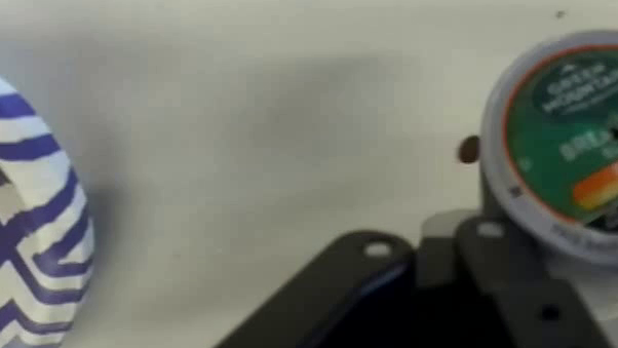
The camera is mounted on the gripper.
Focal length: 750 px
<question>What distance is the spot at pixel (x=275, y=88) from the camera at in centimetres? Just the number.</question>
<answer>21.9</answer>
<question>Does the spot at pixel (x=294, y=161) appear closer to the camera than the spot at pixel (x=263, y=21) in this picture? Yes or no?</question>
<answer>No.</answer>
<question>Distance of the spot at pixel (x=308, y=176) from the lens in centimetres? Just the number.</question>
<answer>24.2</answer>
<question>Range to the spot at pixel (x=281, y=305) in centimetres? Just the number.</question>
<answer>11.0</answer>
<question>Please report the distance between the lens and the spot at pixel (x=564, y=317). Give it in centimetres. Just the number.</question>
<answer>9.4</answer>
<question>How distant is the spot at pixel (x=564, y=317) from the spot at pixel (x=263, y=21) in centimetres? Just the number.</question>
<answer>13.3</answer>
